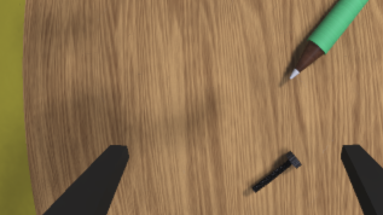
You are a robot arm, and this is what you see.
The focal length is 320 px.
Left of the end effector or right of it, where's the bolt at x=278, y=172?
right
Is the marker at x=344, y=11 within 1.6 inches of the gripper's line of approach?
no
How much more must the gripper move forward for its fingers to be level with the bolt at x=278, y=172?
3.3 inches
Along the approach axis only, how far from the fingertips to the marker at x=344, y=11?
5.0 inches
